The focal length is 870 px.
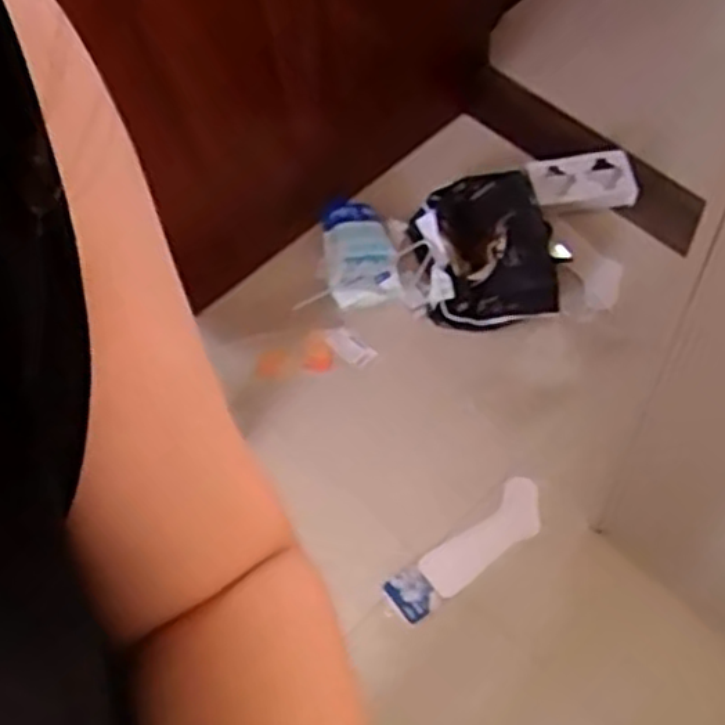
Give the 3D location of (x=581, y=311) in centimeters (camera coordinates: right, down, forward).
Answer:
(42.9, -9.7, 169.7)

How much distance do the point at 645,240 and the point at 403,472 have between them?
71.2 centimetres

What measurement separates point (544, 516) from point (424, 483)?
22.1 cm

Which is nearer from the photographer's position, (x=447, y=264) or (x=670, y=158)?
(x=447, y=264)

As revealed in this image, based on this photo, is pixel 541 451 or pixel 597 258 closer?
pixel 541 451

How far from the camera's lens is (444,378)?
1.675 m

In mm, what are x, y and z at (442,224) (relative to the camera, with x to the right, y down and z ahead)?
(162, -275, 1788)

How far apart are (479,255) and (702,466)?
0.706m

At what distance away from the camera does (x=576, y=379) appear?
162.7 cm

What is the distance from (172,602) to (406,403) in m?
1.329

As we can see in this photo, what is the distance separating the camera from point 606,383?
5.299 ft

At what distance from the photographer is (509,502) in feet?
4.874

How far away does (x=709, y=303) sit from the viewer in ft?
3.334

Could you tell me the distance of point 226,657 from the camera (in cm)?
31.5

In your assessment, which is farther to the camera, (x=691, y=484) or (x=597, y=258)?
(x=597, y=258)

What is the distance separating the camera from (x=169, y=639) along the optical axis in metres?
0.321

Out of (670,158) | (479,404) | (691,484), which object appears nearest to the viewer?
(691,484)

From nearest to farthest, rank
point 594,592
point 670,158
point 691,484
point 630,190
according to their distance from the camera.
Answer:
1. point 691,484
2. point 594,592
3. point 630,190
4. point 670,158

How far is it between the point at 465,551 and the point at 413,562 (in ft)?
0.301

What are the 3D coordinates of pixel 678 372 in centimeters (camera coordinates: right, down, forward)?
(42.6, 1.4, 115.6)

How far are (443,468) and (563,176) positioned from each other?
2.258 feet

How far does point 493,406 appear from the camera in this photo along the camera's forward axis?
1.631 metres

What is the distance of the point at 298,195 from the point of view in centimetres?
215.1
